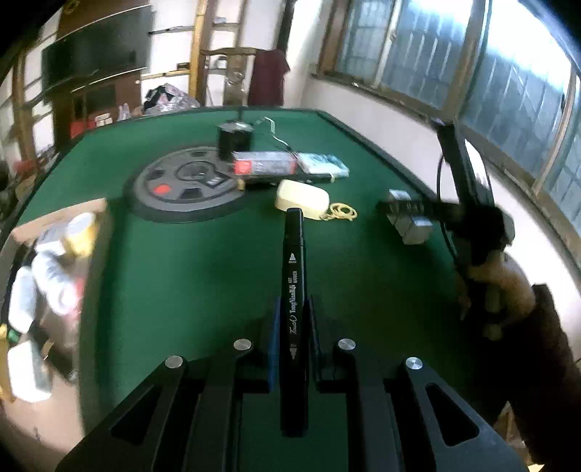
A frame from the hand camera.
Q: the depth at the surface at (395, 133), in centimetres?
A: 109.7 cm
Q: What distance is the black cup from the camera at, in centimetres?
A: 31.3 cm
